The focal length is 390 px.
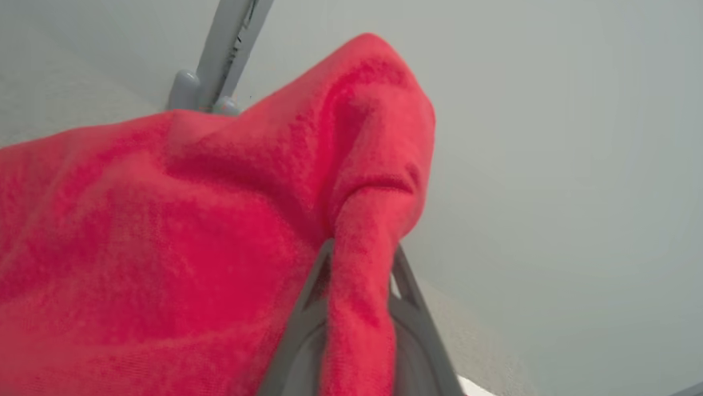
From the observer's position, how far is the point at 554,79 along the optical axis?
50.5cm

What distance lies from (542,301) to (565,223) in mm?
164

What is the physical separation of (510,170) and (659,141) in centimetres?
18.8

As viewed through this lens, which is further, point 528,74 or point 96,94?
point 528,74

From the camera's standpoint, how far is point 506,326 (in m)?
0.729

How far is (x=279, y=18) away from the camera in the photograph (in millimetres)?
541

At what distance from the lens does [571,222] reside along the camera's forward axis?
1.958 feet

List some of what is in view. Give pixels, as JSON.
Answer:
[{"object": "garment", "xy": [160, 250]}]

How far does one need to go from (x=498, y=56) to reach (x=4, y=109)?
0.498 m

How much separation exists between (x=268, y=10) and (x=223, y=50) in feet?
0.318

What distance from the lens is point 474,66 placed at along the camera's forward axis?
51.8 centimetres

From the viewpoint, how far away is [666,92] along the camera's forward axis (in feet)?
1.585

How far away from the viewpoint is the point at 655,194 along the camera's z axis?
54.7 cm

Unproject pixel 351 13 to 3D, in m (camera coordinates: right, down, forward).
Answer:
(-0.001, -0.238, 0.518)

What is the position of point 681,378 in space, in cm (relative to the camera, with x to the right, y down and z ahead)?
(61.6, 33.6, 70.4)

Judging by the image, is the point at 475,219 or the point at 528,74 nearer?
the point at 528,74

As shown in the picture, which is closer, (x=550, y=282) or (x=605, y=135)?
(x=605, y=135)

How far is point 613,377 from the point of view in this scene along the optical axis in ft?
2.410
